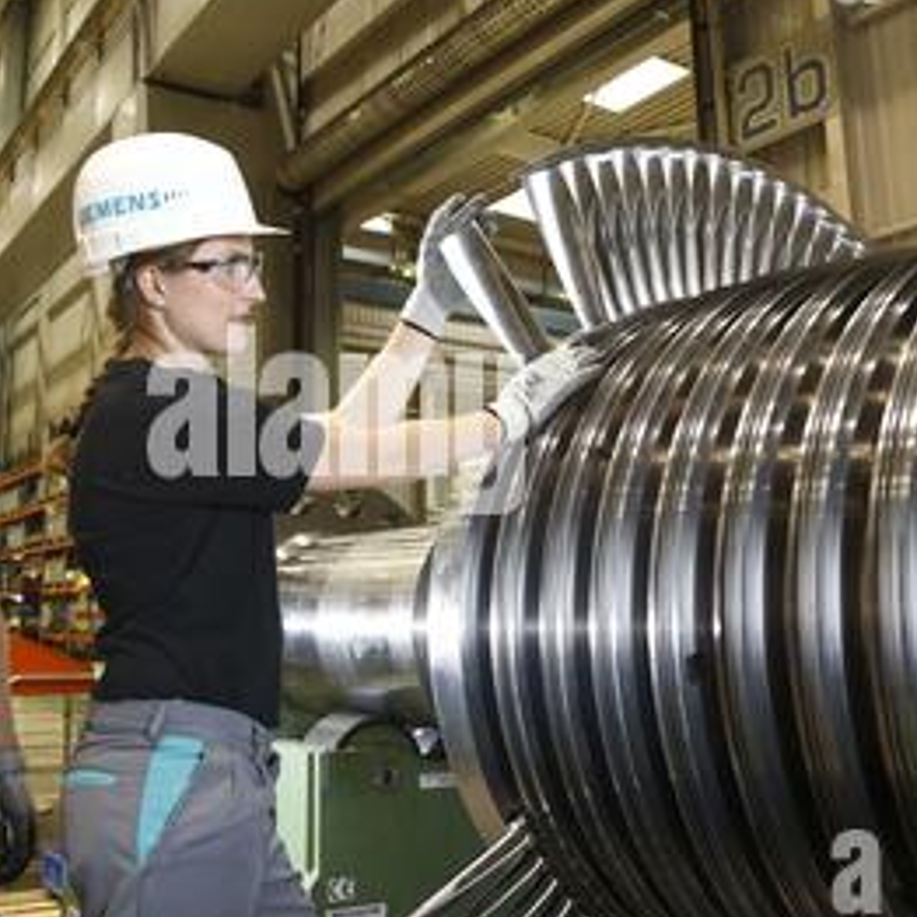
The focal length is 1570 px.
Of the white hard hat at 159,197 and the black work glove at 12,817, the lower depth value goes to the white hard hat.
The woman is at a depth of 188 cm.
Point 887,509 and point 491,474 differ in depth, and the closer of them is point 887,509.
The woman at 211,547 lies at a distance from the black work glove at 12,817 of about 79 cm.
